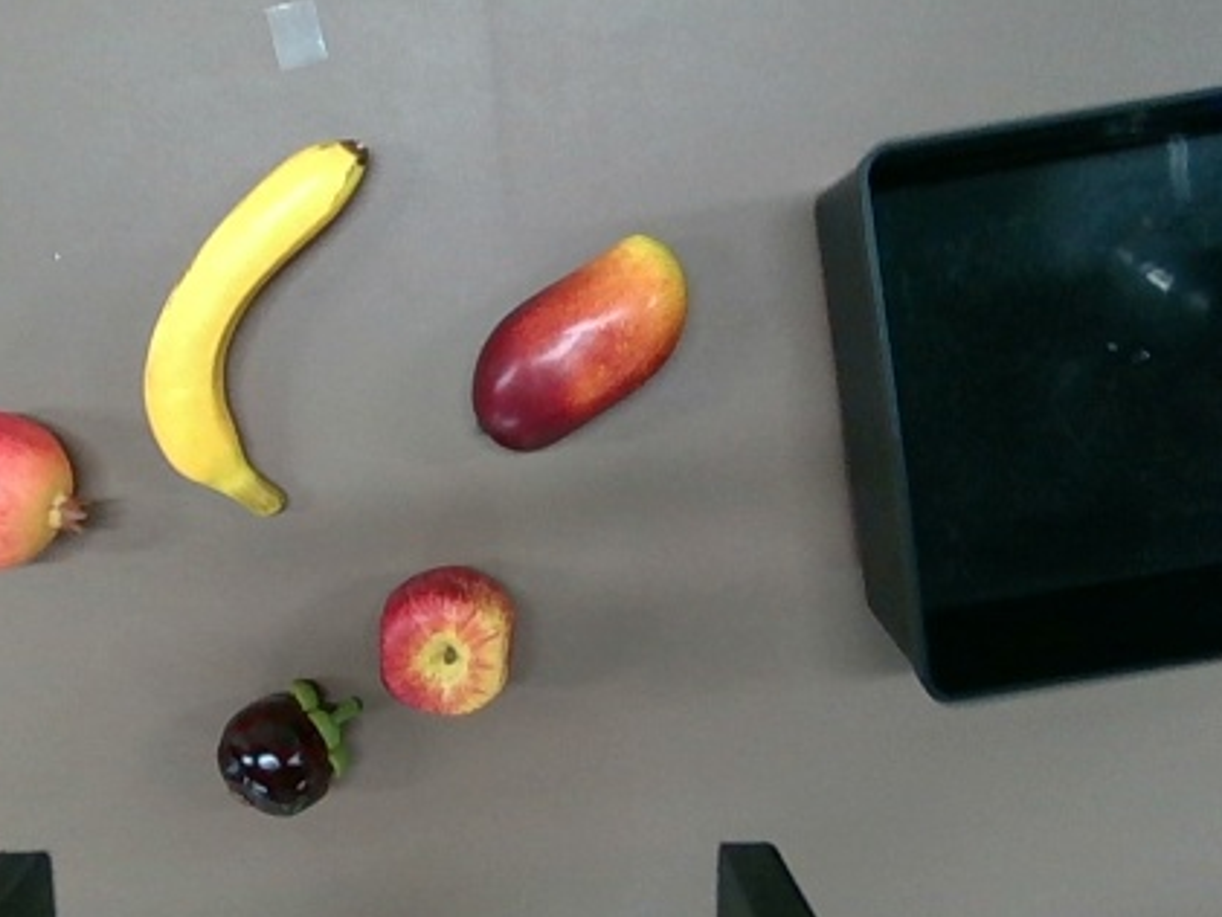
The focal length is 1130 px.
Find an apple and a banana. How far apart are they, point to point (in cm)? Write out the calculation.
Apple: pixel (448, 636), depth ≈ 53.3 cm
Banana: pixel (195, 335), depth ≈ 53.1 cm
Offset across the image ≈ 18.6 cm
Depth offset = 53.3 − 53.1 = 0.2 cm
Total distance = √(offset across the image² + depth offset²) = √(18.6² + 0.2²) = 18.6 cm
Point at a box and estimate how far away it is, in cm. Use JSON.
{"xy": [872, 436], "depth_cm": 51.3}
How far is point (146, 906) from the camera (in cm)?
63.3
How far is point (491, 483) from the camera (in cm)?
58.3
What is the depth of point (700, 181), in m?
0.552
